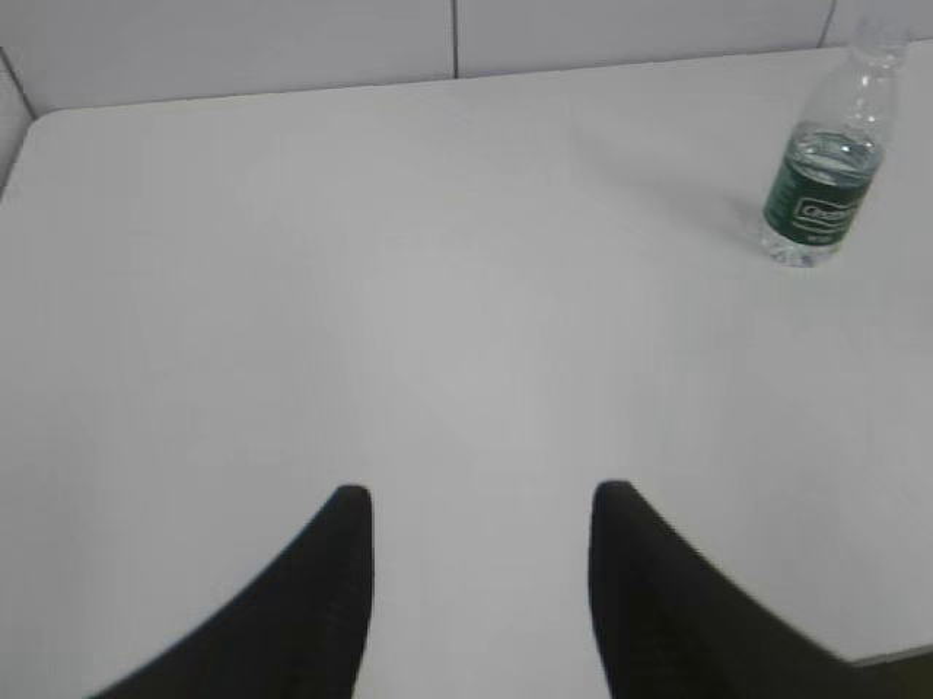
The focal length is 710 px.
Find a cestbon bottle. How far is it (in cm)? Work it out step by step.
Location: (827, 175)
Endpoints: (797, 124), (881, 163)
Apparent span = √((881 − 797)² + (163 − 124)²) = 93 px
Physical span ≈ 6.0 cm
Depth = focal length × physical span ÷ apparent span = 710 × 6.0 ÷ 93 = 45.8 cm
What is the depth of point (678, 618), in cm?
8.0
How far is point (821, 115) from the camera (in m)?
0.483
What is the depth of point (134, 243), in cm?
55.1
